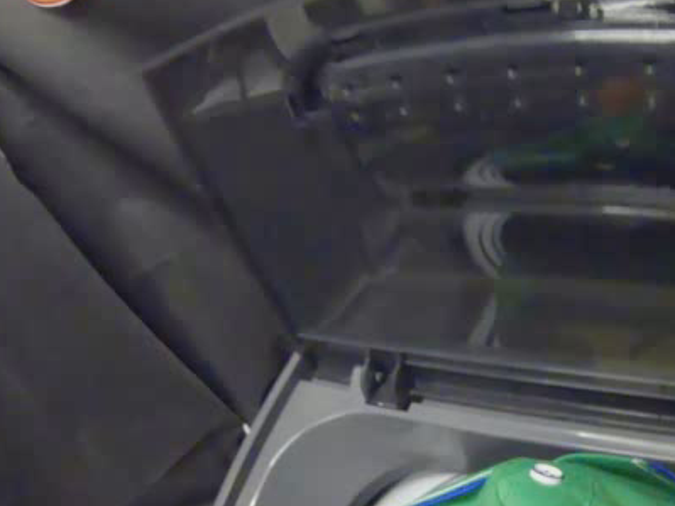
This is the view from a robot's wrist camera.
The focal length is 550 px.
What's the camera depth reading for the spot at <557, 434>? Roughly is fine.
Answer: 22 cm
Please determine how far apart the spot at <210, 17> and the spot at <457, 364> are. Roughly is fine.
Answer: 52 cm
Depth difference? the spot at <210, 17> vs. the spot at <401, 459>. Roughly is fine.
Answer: 26 cm
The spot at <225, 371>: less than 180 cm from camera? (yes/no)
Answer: yes
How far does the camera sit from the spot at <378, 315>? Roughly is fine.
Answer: 28 cm
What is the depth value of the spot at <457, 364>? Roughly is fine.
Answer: 26 cm
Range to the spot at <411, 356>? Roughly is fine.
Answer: 28 cm
